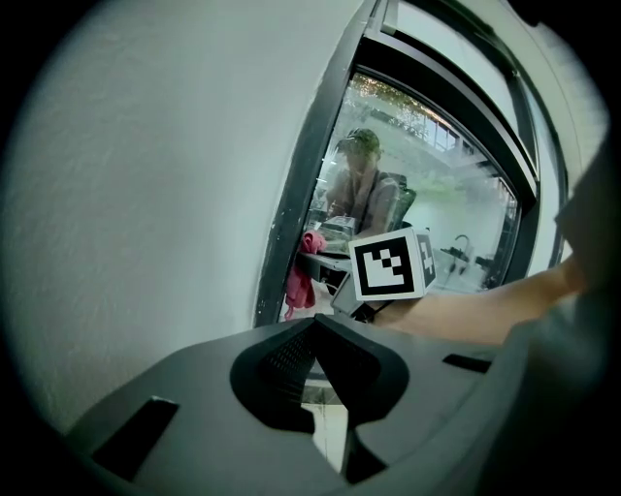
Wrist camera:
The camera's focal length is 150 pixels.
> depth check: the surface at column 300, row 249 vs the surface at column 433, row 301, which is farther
surface at column 300, row 249
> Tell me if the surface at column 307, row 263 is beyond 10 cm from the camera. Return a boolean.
True
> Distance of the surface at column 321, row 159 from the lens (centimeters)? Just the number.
17.4
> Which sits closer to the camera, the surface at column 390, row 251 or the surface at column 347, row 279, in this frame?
surface at column 390, row 251
